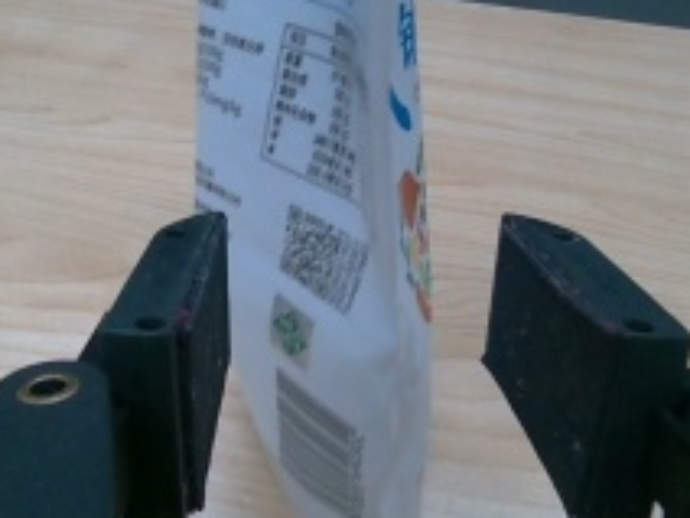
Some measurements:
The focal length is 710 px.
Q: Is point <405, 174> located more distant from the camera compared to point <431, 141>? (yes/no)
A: no
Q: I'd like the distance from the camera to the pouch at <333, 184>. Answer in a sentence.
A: Along the camera's viewing axis, the pouch at <333, 184> is 11.3 centimeters out.
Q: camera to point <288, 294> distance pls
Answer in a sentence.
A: The depth of point <288, 294> is 13.0 centimeters.
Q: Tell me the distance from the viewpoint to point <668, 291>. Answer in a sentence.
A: The camera sees point <668, 291> at a depth of 25.4 centimeters.
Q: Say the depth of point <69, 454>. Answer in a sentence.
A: The z-distance from the camera to point <69, 454> is 6.0 centimeters.
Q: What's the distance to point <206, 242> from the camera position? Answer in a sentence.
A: The camera is separated from point <206, 242> by 9.4 centimeters.
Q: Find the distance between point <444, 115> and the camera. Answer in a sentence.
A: From the lens, point <444, 115> is about 35.3 centimeters away.
